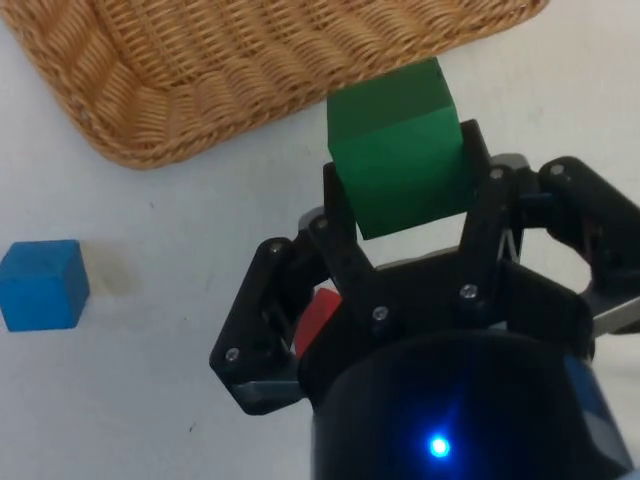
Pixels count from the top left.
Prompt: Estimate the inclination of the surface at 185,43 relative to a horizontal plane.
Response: Roughly 2°.

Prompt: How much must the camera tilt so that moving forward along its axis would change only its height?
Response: Roughly 32°.

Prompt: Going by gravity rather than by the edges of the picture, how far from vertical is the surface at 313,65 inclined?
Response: Roughly 17°.

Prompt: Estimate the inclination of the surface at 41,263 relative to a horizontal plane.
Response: Roughly 89°.

